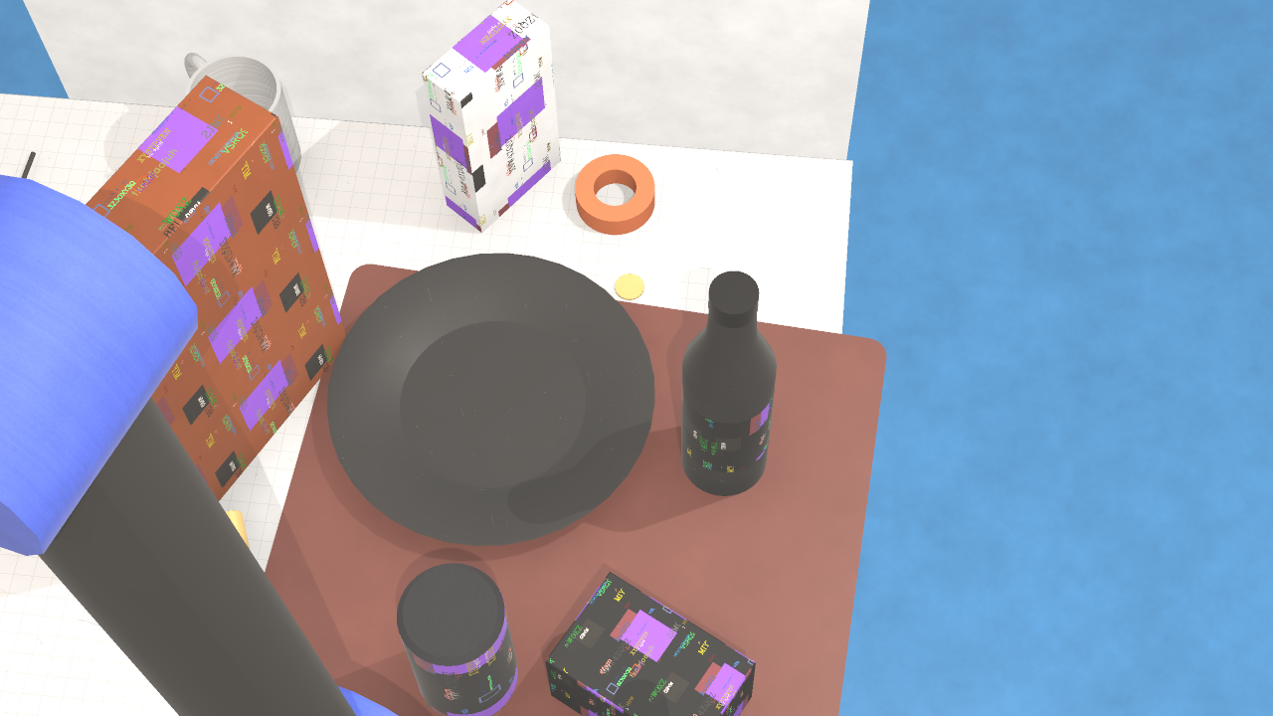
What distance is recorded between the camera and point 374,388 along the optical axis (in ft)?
4.455

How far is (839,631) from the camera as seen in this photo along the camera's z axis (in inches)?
50.33

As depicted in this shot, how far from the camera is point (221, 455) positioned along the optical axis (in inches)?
51.03

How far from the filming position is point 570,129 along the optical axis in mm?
1848

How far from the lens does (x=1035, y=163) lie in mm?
2348

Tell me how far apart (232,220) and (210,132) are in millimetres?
55

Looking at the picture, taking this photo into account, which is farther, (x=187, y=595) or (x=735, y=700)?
(x=735, y=700)

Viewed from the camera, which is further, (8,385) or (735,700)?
(735,700)

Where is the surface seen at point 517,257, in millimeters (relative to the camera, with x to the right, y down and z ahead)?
(-87, -74, 1398)

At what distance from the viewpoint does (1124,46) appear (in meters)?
2.429

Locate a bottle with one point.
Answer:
[727,392]

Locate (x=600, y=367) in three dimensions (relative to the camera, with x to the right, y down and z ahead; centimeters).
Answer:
(-2.6, 0.7, 136.5)

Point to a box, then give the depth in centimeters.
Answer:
(644, 661), 119.7 centimeters

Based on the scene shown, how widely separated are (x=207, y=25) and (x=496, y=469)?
0.647m

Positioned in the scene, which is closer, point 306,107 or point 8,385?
point 8,385

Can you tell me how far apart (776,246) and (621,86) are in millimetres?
411

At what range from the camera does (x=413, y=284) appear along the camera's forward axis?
139.0cm

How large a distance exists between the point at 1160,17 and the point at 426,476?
58.30 inches

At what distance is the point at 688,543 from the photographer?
1310 mm
